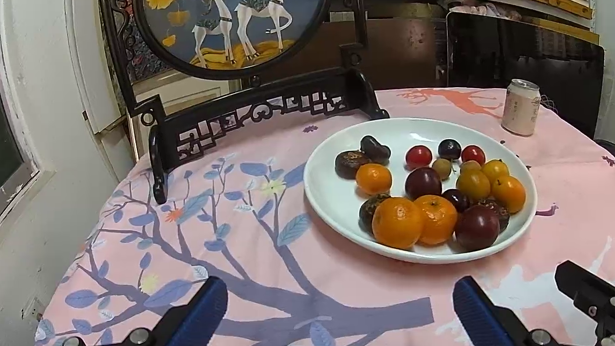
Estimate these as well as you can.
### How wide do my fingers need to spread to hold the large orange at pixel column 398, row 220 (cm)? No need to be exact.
4 cm.

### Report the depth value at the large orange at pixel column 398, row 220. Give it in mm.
203 mm.

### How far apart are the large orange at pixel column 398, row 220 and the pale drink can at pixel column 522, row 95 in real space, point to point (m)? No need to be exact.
0.36 m.

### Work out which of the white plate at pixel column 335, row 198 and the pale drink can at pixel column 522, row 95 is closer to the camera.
The white plate.

